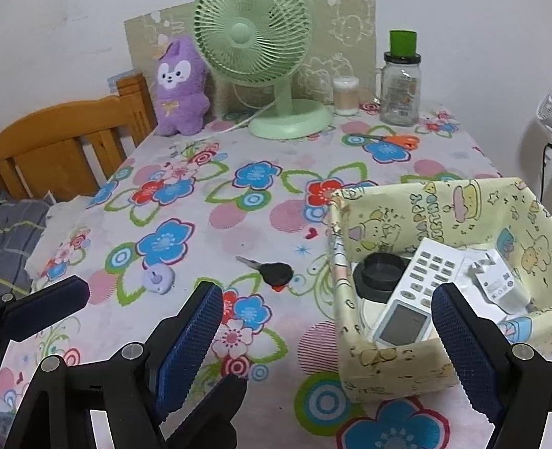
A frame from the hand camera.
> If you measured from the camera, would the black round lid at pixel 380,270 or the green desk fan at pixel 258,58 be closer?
the black round lid
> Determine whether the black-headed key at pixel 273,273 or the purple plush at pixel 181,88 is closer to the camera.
the black-headed key
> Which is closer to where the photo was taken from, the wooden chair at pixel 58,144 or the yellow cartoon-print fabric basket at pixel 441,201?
the yellow cartoon-print fabric basket
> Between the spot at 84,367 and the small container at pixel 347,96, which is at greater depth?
the small container at pixel 347,96
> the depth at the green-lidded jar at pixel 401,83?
505 mm
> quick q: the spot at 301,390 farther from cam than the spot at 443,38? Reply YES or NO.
NO
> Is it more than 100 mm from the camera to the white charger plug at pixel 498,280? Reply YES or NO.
YES
